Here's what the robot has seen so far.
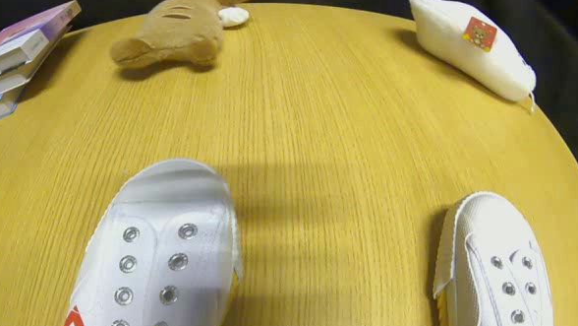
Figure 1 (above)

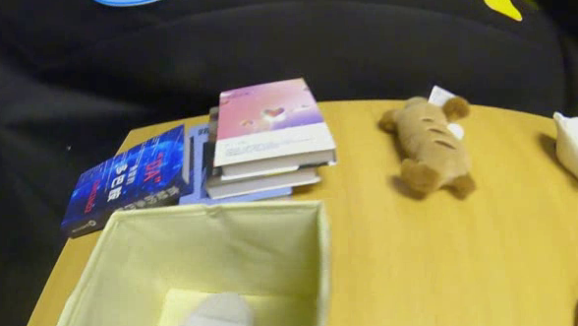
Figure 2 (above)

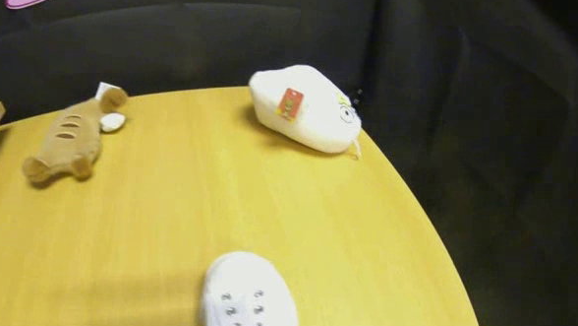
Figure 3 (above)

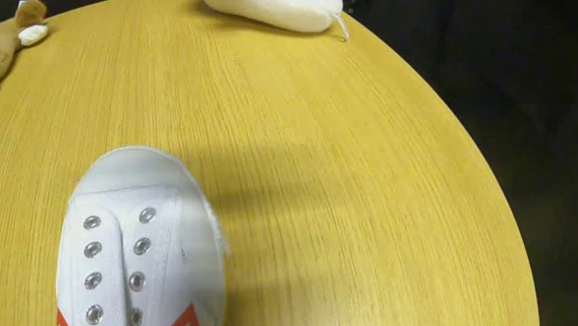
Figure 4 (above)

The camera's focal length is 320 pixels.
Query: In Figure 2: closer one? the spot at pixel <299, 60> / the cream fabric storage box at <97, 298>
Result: The cream fabric storage box at <97, 298>
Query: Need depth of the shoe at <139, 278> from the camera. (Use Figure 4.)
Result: 112 mm
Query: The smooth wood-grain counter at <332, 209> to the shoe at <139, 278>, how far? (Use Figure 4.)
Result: 122 mm
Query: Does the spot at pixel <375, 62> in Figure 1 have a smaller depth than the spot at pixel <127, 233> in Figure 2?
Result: Nope
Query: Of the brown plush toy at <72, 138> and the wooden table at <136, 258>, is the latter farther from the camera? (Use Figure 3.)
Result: Nope
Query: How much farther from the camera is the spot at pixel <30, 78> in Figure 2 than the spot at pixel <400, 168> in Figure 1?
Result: 416 mm
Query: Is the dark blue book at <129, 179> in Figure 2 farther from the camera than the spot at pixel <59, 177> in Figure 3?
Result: Yep
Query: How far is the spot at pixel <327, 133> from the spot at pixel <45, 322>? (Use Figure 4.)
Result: 240 mm
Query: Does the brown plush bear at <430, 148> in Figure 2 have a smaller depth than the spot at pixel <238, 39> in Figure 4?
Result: Nope
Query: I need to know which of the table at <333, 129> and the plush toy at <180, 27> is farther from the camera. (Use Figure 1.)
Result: The plush toy
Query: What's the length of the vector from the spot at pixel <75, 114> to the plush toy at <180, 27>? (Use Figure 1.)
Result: 166 mm
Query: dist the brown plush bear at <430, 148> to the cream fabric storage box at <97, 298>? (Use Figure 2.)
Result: 477 mm
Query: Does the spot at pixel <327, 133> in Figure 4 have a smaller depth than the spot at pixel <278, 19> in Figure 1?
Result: Yep
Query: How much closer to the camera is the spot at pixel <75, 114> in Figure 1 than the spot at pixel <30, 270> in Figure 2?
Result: 368 mm
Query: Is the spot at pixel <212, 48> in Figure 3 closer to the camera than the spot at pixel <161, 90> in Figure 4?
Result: Nope
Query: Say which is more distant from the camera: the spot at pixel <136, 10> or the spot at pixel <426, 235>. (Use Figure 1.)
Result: The spot at pixel <136, 10>
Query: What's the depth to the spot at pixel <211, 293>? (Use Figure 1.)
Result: 122 mm
